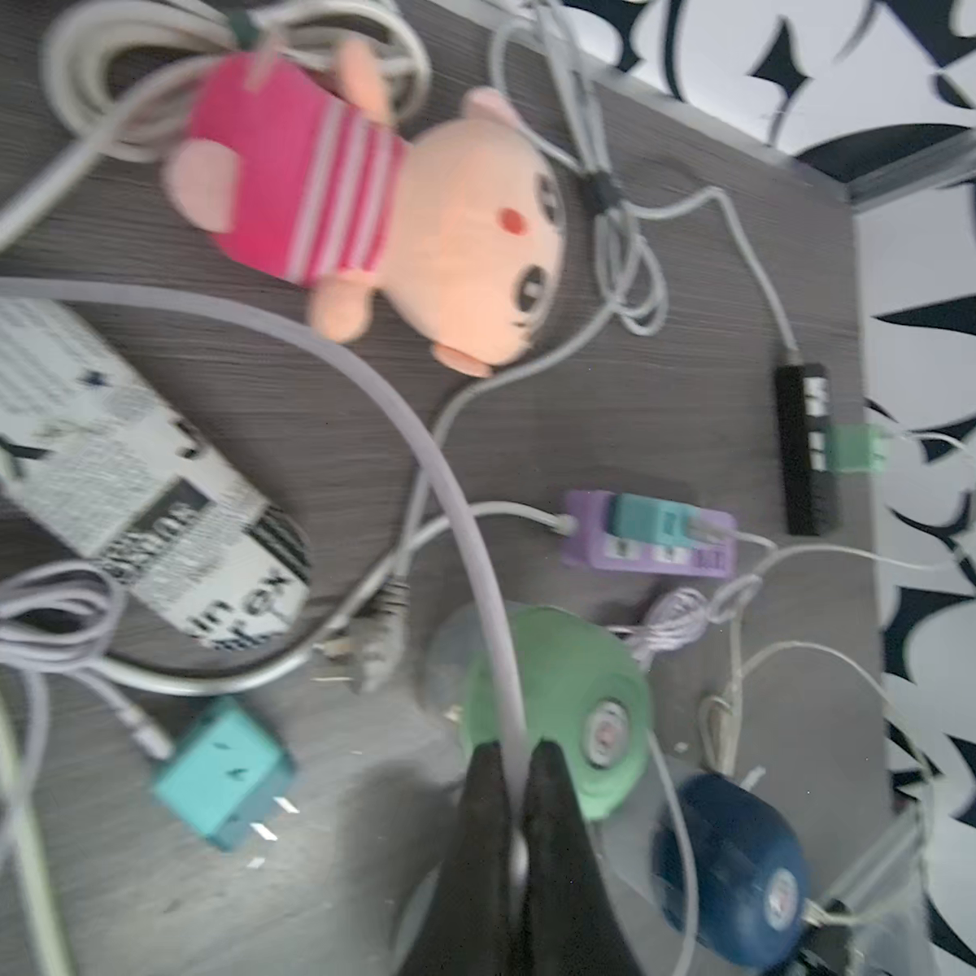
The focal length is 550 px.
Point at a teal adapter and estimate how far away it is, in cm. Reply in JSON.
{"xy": [224, 781], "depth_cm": 23.1}
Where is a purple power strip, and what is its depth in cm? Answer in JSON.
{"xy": [592, 546], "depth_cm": 35.1}
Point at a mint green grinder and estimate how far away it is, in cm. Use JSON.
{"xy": [581, 679], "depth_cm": 24.1}
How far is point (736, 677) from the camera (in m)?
0.476
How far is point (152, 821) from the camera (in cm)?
23.8
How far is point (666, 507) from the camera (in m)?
0.332
